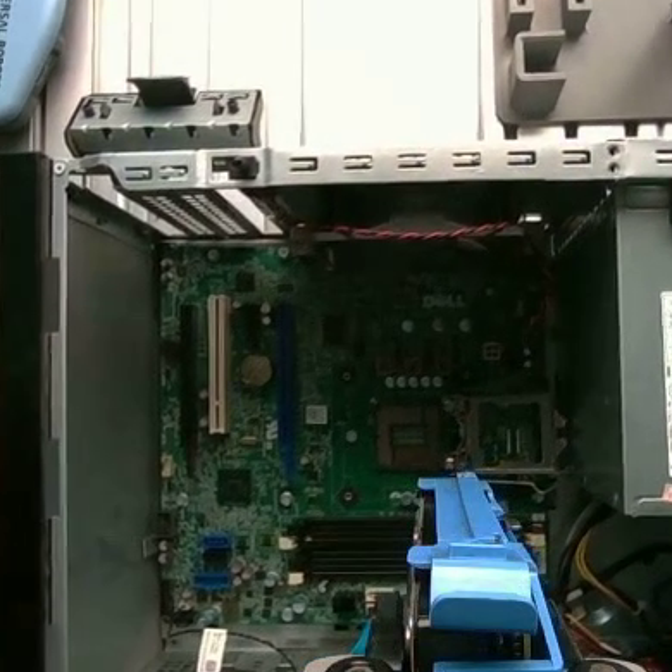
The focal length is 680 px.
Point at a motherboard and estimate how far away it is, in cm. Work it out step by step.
Pixel: (338, 371)
Opposite edges: (162, 434), (560, 434)
Size in the image = 560 - 162 = 398 px
Actual size: about 24.6 cm
Distance from the camera = focal length * actual size / size in the image = 680 * 24.6 / 398 = 42.0 cm
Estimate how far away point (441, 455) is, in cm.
42.2
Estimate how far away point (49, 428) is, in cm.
27.8
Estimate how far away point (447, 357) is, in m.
0.423
